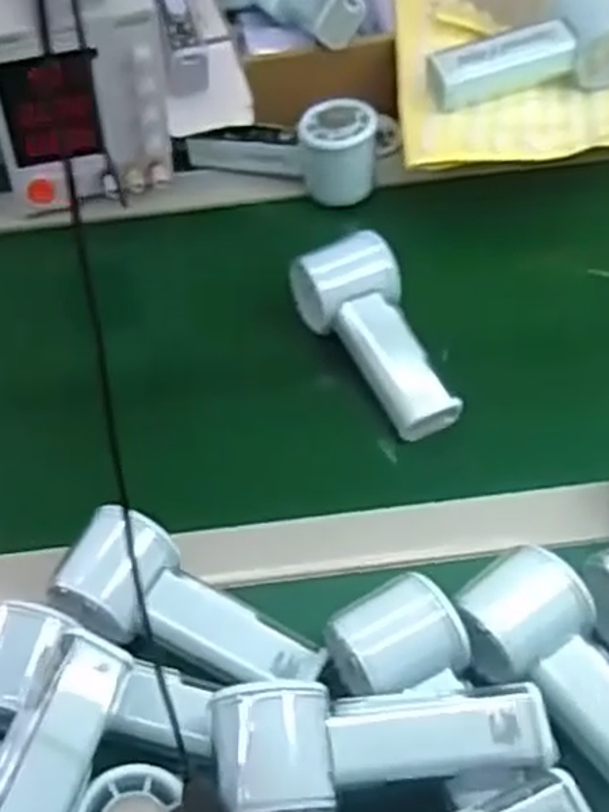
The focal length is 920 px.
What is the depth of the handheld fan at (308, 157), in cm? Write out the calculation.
Edge pixels: (188, 140), (371, 193)
True size ≈ 14.6 cm
Size in pixels = √((371 − 188)² + (193 − 140)²) = 191 px
Depth = focal length × true size / size in pixels = 920 × 14.6 / 191 = 70.3 cm
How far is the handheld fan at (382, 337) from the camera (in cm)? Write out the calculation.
Edge pixels: (328, 245), (419, 441)
True size ≈ 14.3 cm
Size in pixels = √((419 − 328)² + (441 − 245)²) = 216 px
Depth = focal length × true size / size in pixels = 920 × 14.3 / 216 = 60.9 cm
